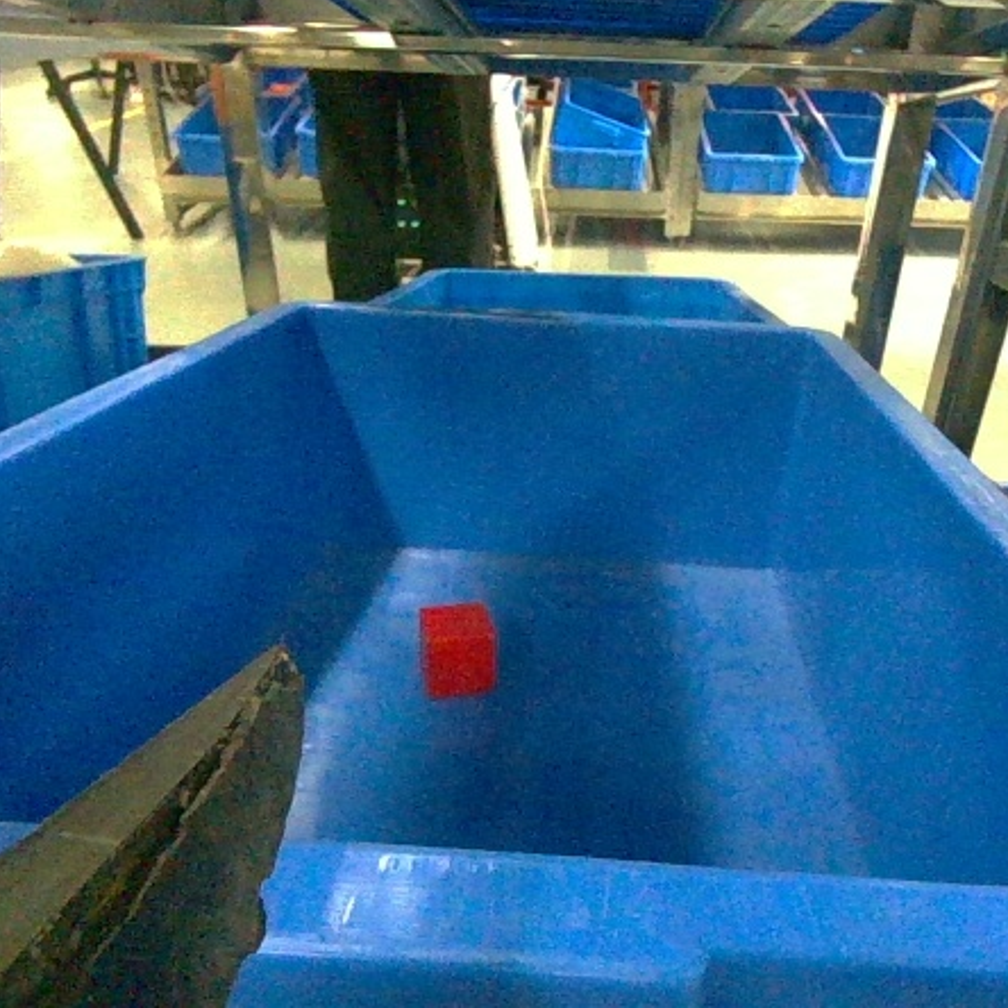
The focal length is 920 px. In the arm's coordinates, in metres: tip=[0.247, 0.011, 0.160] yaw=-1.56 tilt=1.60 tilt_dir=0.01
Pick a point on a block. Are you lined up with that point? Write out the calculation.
Block: at (459, 639)
Where the gripper would land if it went straight down: (655, 1006)
Error right in the image ≈ -0.081 m
Error up in the image ≈ 0.293 m
Image right, in the arm's axes = (cos(yaw), sin(yaw)) = (cos(-1.56), sin(-1.56)) = (0.011, -1.000)
Image up, in the arm's axes = (-sin(yaw), cos(yaw)) = (1.000, 0.011)
Move = error right × image right + error up × image up = -0.081 × (0.011, -1.000) + 0.293 × (1.000, 0.011) = (0.292, 0.084) m
Goal = tip + move = (0.247, 0.011) + (0.292, 0.084) = (0.539, 0.095) m
Distance to move = √(0.292² + 0.084²) = 0.304 m
Lined up (within 0.02 m)? 0.304 ≥ 0.02, so no
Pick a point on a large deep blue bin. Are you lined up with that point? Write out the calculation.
Large deep blue bin: at (748, 779)
Where the gripper would land if it went straight down: (655, 1006)
Error right in the image ≈ 0.063 m
Error up in the image ≈ 0.236 m
Image right, in the arm's axes = (cos(yaw), sin(yaw)) = (cos(-1.56), sin(-1.56)) = (0.011, -1.000)
Image up, in the arm's axes = (-sin(yaw), cos(yaw)) = (1.000, 0.011)
Move = error right × image right + error up × image up = 0.063 × (0.011, -1.000) + 0.236 × (1.000, 0.011) = (0.237, -0.060) m
Goal = tip + move = (0.247, 0.011) + (0.237, -0.060) = (0.484, -0.049) m
Distance to move = √(0.237² + (-0.060)²) = 0.244 m
Lined up (within 0.02 m)? 0.244 ≥ 0.02, so no
